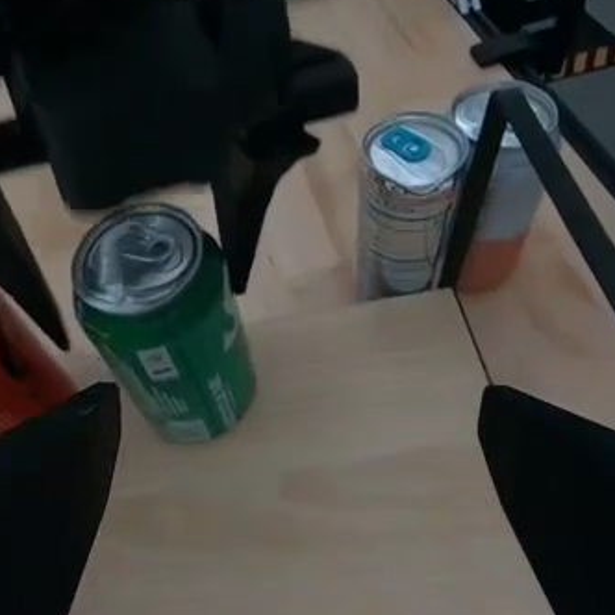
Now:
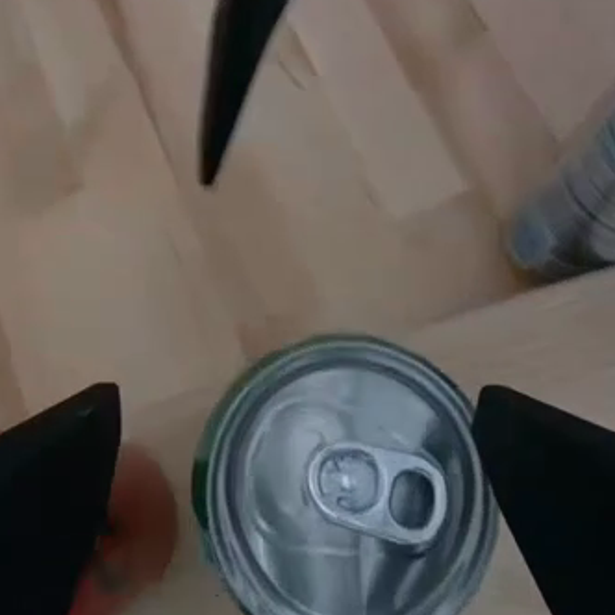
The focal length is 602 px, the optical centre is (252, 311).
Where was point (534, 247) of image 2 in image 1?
[362, 288]
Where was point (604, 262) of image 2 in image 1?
[397, 292]
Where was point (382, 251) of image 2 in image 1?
[275, 296]
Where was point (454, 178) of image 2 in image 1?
[332, 256]
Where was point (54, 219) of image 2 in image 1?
[63, 262]
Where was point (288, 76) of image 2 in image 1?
hidden
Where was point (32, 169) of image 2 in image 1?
[57, 232]
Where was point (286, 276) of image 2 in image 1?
hidden
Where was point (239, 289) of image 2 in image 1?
hidden
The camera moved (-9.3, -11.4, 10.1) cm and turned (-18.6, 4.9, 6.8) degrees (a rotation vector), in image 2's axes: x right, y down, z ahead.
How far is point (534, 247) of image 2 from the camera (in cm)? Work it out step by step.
Match in image 1: (362, 288)
Lens distortion: small
Corrected for the turn = (362, 288) rotated by (18.6, -4.9, -6.8) degrees = (299, 73)
Shift in x = 299 − 534 = -235 px
Pixels from centre = 299 − 252 = 47 px
Depth = (focal length × move right − pixels from centre × move ahead) ÷ shift = (602 × (-9.3) − 47 × 10.1) ÷ (-235) = (-5598.6 − 474.7) ÷ (-235) = -6073.3 ÷ (-235) = 25.8 cm
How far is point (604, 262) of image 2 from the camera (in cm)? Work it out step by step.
Match in image 1: (397, 292)
Lens distortion: small
Corrected for the turn = (397, 292) rotated by (18.6, -4.9, -6.8) degrees = (336, 74)
Shift in x = 336 − 604 = -268 px
Pixels from centre = 336 − 252 = 84 px
Depth = (focal length × move right − pixels from centre × move ahead) ÷ shift = (602 × (-9.3) − 84 × 10.1) ÷ (-268) = (-5598.6 − 848.4) ÷ (-268) = -6447 ÷ (-268) = 24.1 cm
